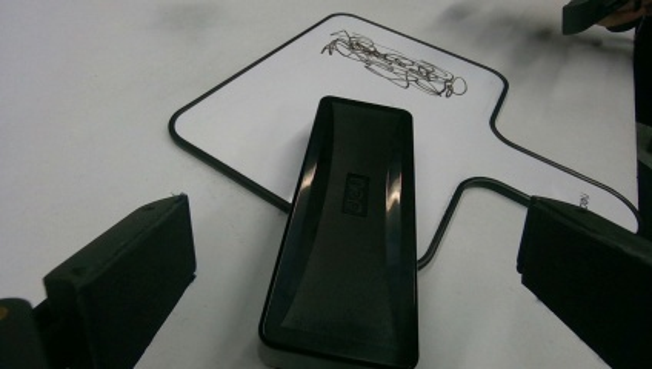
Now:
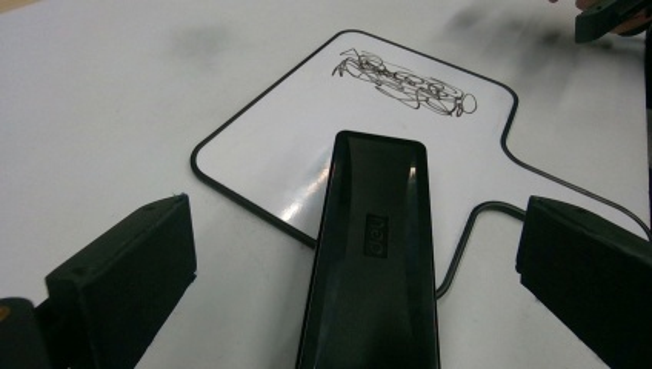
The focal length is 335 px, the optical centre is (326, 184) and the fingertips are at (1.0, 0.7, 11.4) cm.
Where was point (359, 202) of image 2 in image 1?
[339, 162]
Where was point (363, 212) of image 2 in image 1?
[344, 172]
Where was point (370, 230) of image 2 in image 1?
[350, 190]
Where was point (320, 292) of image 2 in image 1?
[291, 251]
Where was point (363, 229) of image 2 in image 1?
[343, 188]
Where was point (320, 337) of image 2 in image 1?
[290, 290]
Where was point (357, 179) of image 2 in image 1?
[339, 140]
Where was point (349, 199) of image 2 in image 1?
[330, 158]
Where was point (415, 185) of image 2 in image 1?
[400, 149]
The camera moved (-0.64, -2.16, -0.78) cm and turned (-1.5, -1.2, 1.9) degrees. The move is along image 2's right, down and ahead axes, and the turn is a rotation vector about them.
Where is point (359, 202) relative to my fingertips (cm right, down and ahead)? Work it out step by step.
Same point in image 1: (339, 162)
Lens distortion: small
With the camera's turn undone = (339, 162) rotated by (1.5, 1.2, -1.9) degrees = (345, 153)
Disparity in y = 153 − 202 = -49 px
Pixels from centre = 153 − 184 = -31 px
Depth = (focal length × move down − pixels from centre × move ahead) ÷ disparity = (335 × (-2.16) − (-31) × (-0.78)) ÷ (-49) = (-723.6 − 24.18) ÷ (-49) = -747.78 ÷ (-49) = 15.3 cm
Right of the camera = (x − centre x) × depth ÷ focal length = (359 − 326) × 15.3 ÷ 335 = 1.5 cm
Down from the camera = (y − centre y) × depth ÷ focal length = (202 − 184) × 15.3 ÷ 335 = 0.8 cm
From the fingertips = (right, down, depth) − fingertips = (1.5, 0.8, 15.3) − (1.0, 0.7, 11.4) = (0.5, 0.1, 3.9) cm
Between the fingers? no
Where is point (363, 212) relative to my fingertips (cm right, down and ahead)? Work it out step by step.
Same point in image 1: (344, 172)
Lens distortion: small
With the camera's turn undone = (344, 172) rotated by (1.5, 1.2, -1.9) degrees = (351, 162)
Disparity in y = 162 − 212 = -50 px
Pixels from centre = 162 − 184 = -22 px
Depth = (focal length × move down − pixels from centre × move ahead) ÷ disparity = (335 × (-2.16) − (-22) × (-0.78)) ÷ (-50) = (-723.6 − 17.16) ÷ (-50) = -740.76 ÷ (-50) = 14.8 cm
Right of the camera = (x − centre x) × depth ÷ focal length = (363 − 326) × 14.8 ÷ 335 = 1.6 cm
Down from the camera = (y − centre y) × depth ÷ focal length = (212 − 184) × 14.8 ÷ 335 = 1.2 cm
From the fingertips = (right, down, depth) − fingertips = (1.6, 1.2, 14.8) − (1.0, 0.7, 11.4) = (0.6, 0.5, 3.4) cm
Between the fingers? no
